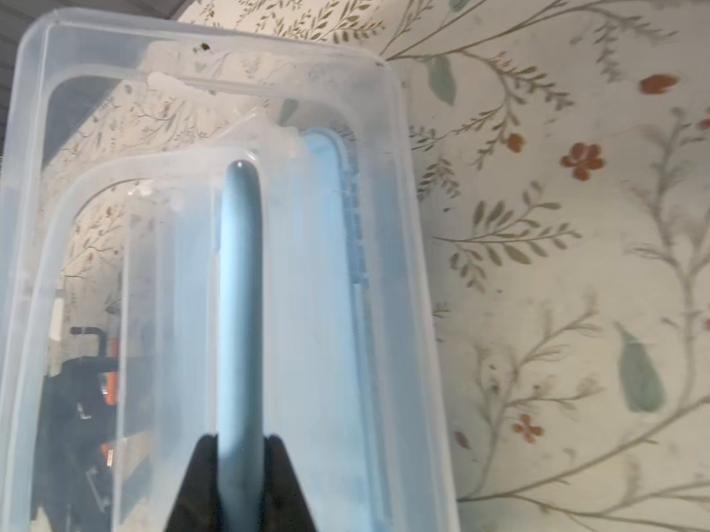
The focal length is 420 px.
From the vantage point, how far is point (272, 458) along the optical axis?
8.4 centimetres

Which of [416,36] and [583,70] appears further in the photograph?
[416,36]

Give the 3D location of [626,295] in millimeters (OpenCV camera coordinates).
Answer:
(114, 10, 223)

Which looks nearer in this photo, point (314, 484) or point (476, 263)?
point (314, 484)

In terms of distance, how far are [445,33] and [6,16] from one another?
554 millimetres

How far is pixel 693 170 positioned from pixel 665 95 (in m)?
0.033

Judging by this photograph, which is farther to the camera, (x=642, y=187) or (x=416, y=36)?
(x=416, y=36)

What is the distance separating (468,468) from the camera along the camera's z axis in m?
0.252

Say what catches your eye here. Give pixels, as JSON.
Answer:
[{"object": "blue handle", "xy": [240, 311]}]

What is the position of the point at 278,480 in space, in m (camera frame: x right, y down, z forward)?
(-0.015, 0.037, 0.079)

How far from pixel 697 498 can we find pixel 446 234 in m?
0.137

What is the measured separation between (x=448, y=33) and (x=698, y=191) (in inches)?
5.76

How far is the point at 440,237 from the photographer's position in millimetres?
268

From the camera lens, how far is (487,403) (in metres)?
0.249

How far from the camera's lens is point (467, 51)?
0.875ft

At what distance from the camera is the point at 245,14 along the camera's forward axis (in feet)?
1.260

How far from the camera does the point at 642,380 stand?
21.9 centimetres

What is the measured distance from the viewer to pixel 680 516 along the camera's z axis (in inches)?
8.32
